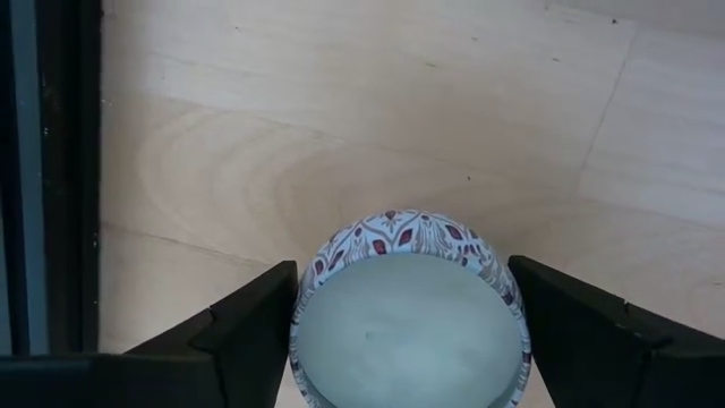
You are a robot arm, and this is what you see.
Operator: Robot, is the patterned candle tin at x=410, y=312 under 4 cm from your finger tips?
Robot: Yes
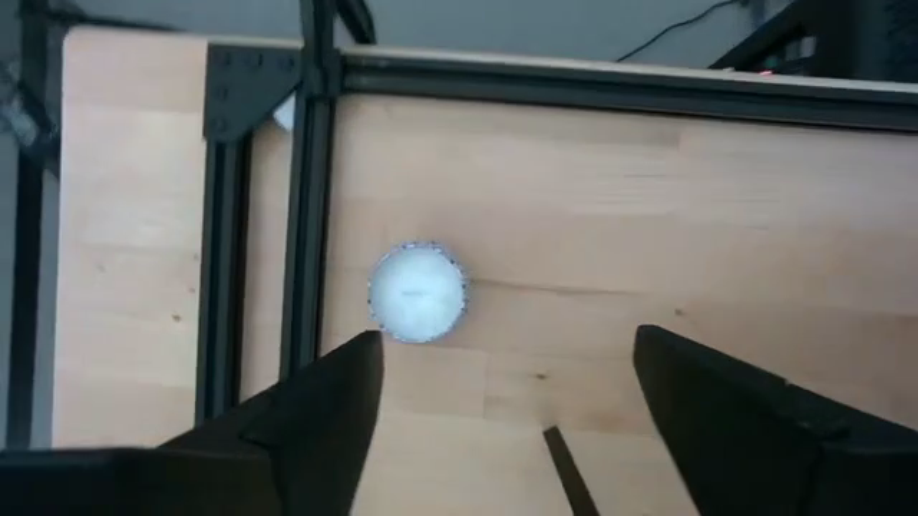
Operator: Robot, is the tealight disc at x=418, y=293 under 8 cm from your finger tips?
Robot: No
